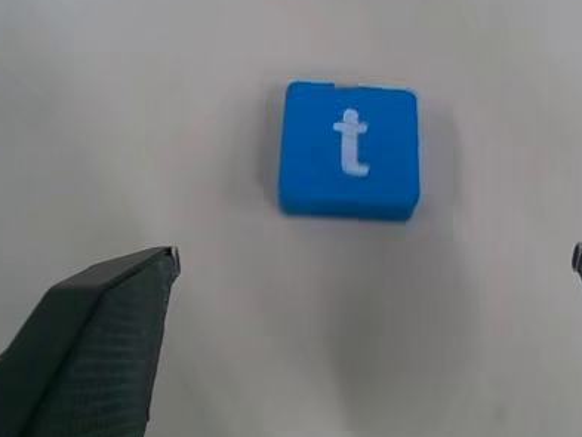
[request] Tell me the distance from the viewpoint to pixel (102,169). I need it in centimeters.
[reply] 14.5 centimetres.
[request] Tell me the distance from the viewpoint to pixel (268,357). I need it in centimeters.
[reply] 12.4 centimetres.
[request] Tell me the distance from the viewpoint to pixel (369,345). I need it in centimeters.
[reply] 12.4 centimetres.
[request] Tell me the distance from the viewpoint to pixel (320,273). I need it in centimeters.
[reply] 13.2 centimetres.
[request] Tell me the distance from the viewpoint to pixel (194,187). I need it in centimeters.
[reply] 14.3 centimetres.
